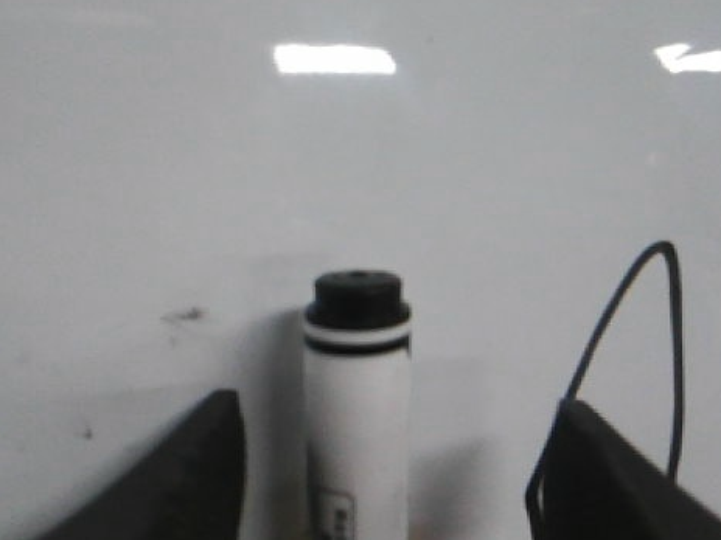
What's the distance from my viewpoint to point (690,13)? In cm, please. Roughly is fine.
13 cm
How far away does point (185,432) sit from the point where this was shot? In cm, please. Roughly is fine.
10 cm
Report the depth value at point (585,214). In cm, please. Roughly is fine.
14 cm
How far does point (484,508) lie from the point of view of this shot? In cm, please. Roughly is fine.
15 cm
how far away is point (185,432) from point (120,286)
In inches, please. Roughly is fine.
1 in
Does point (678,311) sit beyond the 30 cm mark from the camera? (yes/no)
No
